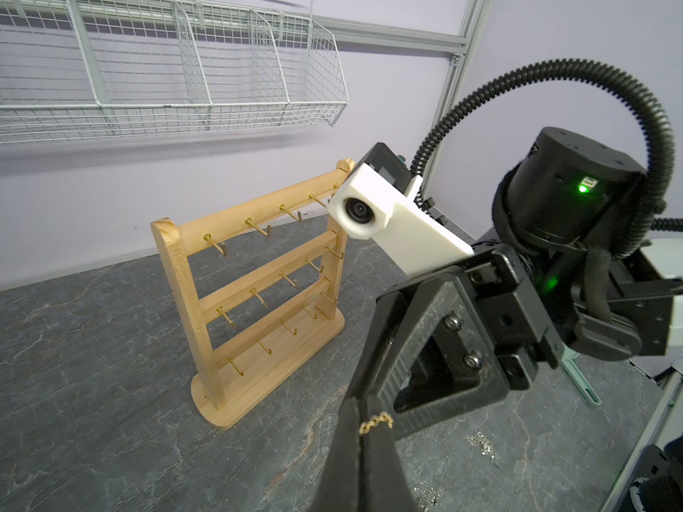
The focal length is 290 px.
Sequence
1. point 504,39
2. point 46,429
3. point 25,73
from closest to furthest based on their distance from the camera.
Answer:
point 46,429 → point 25,73 → point 504,39

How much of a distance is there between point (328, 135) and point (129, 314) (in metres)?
0.529

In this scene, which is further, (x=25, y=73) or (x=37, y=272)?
(x=37, y=272)

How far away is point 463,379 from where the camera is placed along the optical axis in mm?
145

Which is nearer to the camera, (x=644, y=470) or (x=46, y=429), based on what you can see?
(x=46, y=429)

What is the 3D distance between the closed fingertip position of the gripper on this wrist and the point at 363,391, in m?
0.035

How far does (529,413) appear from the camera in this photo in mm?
451

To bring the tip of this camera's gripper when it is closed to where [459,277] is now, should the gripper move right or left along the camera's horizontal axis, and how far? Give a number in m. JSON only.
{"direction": "right", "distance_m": 0.058}

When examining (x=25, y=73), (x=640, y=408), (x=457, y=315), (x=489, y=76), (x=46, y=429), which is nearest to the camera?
(x=457, y=315)

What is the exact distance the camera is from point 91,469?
348 mm

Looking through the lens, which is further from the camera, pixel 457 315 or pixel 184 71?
pixel 184 71

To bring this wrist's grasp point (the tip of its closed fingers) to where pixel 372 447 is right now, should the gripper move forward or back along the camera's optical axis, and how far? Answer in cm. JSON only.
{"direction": "back", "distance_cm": 2.3}

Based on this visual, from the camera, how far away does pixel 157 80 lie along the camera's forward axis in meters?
0.470

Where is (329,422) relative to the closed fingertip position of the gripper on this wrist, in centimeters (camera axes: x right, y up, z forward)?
(-2.1, -17.1, 31.5)

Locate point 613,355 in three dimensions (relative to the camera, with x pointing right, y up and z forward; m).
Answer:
(0.182, -0.063, 0.185)

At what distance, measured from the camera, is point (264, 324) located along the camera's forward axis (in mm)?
403

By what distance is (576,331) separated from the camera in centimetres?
18.1

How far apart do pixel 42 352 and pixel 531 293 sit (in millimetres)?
614

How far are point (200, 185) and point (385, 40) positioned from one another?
0.488 meters

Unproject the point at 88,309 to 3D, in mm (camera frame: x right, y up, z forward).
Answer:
(-414, -82, 492)

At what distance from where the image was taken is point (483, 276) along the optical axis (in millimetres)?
152

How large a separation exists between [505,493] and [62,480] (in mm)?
530

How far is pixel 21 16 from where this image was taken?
0.366m

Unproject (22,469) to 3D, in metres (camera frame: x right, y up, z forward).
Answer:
(-0.357, -0.224, 0.343)

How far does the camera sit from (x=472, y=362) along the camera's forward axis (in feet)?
0.463

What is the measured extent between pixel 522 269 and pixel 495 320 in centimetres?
2.9

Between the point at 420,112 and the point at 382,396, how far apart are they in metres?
0.845
